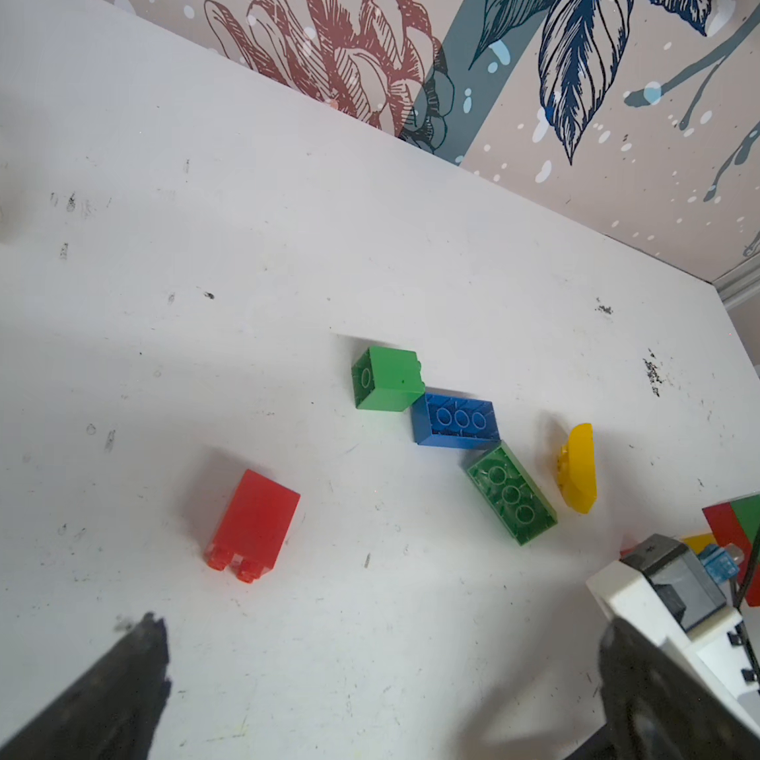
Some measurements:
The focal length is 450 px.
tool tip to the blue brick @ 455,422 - 0.239 m
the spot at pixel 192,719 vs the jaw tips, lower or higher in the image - Lower
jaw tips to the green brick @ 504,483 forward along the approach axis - 0.198 m
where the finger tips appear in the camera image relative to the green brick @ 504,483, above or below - Below
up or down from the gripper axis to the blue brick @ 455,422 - Down
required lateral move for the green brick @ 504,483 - Right
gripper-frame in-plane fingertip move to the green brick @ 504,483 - 0.091 m right, 0.117 m down
